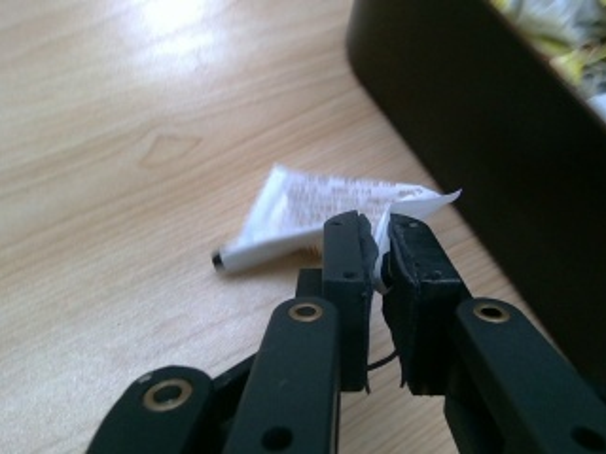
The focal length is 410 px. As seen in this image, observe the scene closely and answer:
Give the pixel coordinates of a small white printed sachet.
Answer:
(315, 214)

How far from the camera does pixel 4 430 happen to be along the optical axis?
107 mm

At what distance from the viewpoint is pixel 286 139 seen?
15.1 centimetres

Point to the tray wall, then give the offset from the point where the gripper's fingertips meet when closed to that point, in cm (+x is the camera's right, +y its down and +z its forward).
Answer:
[521,161], offset (4.1, -2.6, -0.4)

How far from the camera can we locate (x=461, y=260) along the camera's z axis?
0.450ft

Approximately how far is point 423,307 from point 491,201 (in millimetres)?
68

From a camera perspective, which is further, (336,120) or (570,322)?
(336,120)

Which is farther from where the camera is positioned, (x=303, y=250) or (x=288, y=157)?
(x=288, y=157)

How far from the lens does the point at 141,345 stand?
0.12m

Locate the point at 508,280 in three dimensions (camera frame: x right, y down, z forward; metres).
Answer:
(0.070, 0.018, 0.134)

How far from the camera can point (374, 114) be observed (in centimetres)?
16.0

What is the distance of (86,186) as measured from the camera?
0.446 ft

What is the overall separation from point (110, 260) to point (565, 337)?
14.0 centimetres

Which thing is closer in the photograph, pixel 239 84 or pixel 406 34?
pixel 406 34

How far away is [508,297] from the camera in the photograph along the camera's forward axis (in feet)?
0.43

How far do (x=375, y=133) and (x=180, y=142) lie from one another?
71 millimetres

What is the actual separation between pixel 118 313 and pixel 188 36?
11.1 cm

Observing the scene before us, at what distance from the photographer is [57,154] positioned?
0.459 ft

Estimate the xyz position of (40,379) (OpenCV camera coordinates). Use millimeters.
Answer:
(-68, 40, 112)
